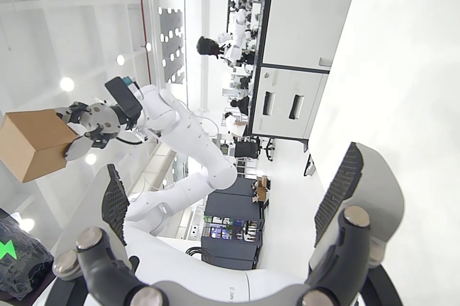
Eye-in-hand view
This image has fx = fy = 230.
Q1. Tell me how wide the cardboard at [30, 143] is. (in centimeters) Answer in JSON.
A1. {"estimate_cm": 11.8}

